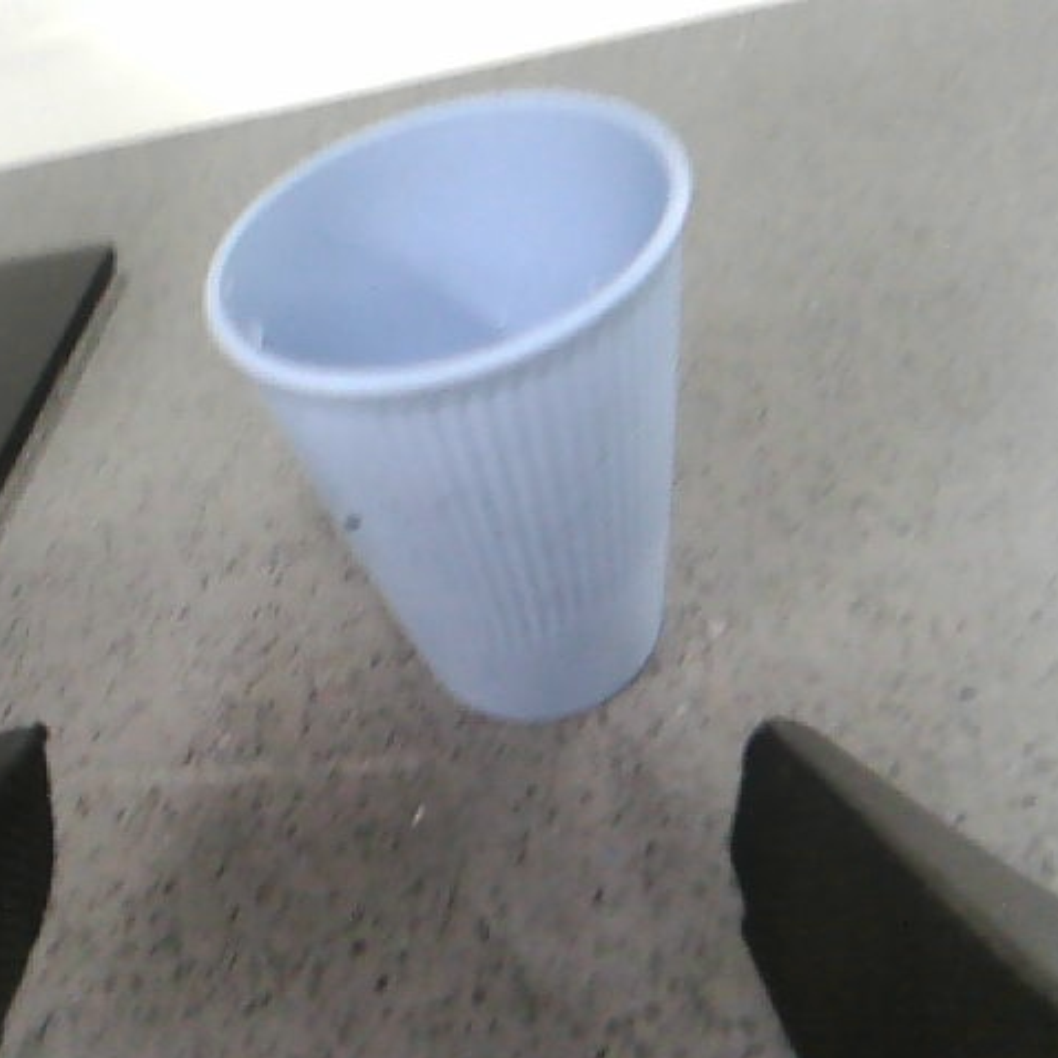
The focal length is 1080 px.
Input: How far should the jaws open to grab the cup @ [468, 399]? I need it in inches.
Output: 2.9 in
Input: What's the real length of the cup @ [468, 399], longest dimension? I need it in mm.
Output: 115 mm
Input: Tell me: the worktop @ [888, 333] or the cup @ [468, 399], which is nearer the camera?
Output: The cup
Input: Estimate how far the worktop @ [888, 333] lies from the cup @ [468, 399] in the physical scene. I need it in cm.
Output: 18.4 cm
